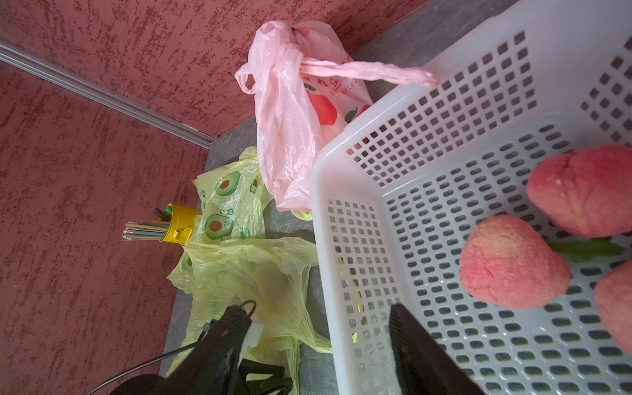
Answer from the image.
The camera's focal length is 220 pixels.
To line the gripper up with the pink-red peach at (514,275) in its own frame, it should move 14.3 centimeters to the right and 3.1 centimeters down.
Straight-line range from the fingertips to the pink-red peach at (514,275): 15.6 centimeters.
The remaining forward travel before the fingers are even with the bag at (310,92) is 19.7 centimeters.
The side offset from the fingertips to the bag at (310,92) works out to 0.4 centimeters to the left.
